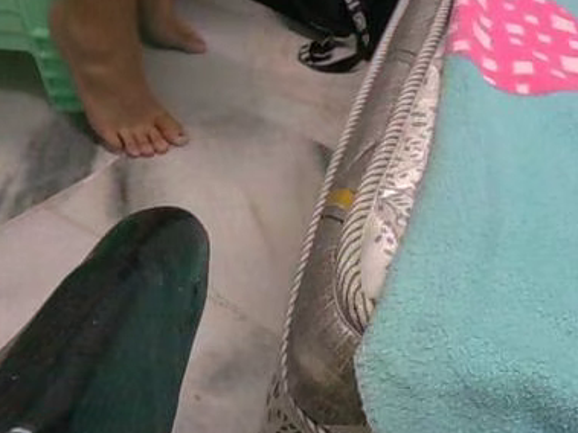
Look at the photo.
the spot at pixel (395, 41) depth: 0.442 m
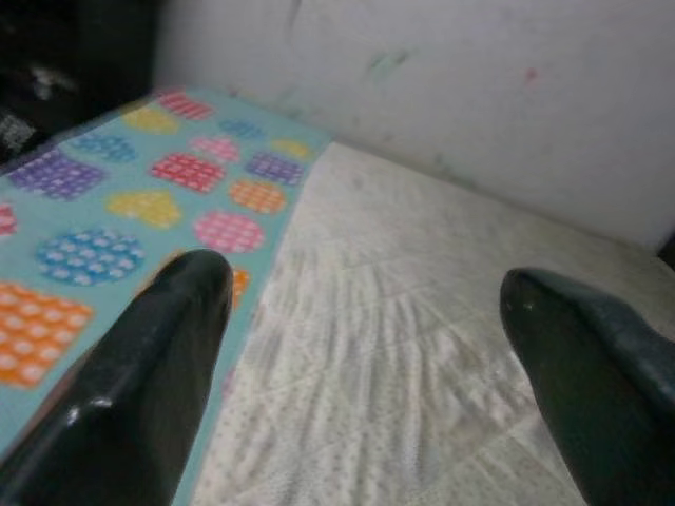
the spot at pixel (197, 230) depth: 0.768 m
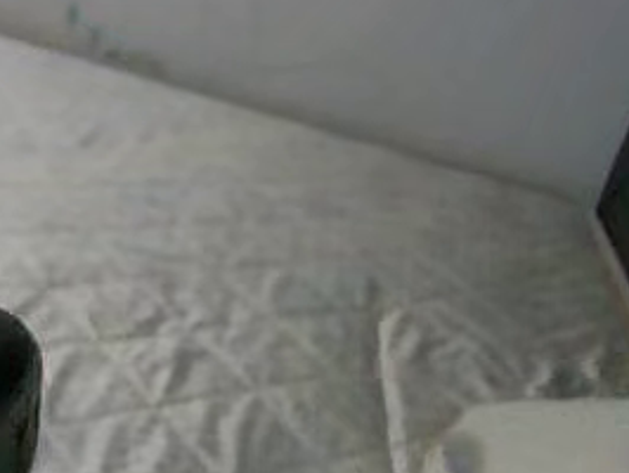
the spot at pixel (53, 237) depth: 0.940 m
